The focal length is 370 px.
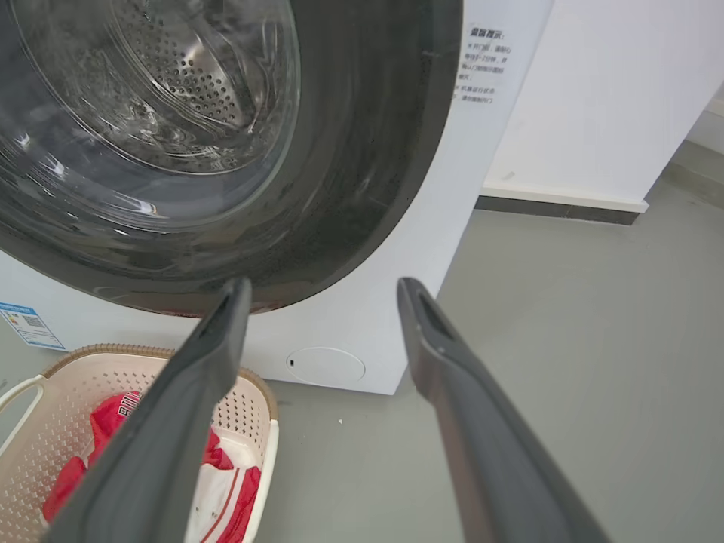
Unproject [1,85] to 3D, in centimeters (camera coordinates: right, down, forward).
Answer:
(-31.3, -16.3, 27.6)

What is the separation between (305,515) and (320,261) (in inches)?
14.39

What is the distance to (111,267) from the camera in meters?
0.364

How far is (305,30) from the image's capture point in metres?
0.224

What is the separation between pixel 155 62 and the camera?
11.46 inches

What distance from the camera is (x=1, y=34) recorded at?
257 millimetres

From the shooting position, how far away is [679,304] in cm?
85.1

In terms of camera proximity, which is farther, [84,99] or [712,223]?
[712,223]

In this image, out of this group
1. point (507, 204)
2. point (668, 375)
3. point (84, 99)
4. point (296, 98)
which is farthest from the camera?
point (507, 204)

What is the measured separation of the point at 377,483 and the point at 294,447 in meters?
0.127

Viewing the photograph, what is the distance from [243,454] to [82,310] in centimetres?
30.2

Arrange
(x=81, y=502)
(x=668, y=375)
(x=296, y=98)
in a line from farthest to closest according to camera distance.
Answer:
(x=668, y=375), (x=296, y=98), (x=81, y=502)

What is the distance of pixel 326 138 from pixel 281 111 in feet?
0.167

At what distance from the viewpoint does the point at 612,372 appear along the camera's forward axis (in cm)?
70.4

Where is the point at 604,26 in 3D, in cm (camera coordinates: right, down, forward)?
(45.1, -45.9, 72.2)

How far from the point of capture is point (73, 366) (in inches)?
16.93

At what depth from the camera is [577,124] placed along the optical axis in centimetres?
86.1

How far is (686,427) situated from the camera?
64.4cm

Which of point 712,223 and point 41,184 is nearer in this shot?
point 41,184

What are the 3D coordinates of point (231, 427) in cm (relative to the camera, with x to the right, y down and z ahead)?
(-19.0, 22.7, 52.4)

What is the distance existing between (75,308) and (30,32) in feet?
1.118

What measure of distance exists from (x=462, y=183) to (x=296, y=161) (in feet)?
0.452

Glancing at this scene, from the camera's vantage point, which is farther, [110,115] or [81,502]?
[110,115]
